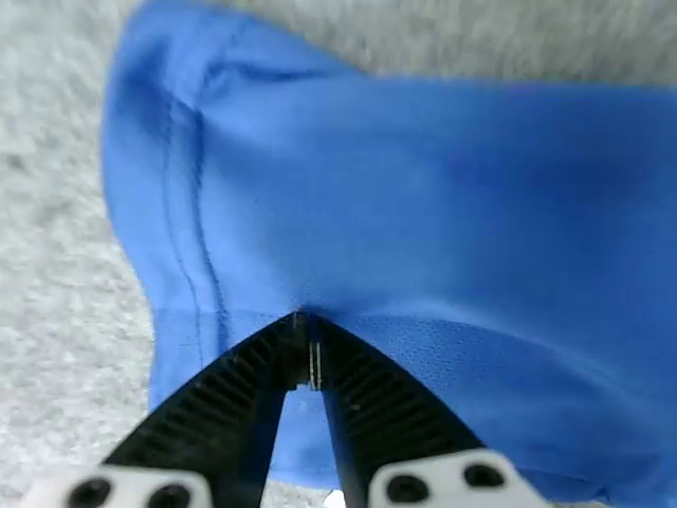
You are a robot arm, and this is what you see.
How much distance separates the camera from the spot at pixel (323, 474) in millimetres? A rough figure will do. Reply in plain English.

168 mm or so.

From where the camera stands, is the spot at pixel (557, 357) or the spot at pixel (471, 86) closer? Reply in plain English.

The spot at pixel (471, 86) is nearer the lens.

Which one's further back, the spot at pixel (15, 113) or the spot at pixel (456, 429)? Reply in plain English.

It's the spot at pixel (15, 113).

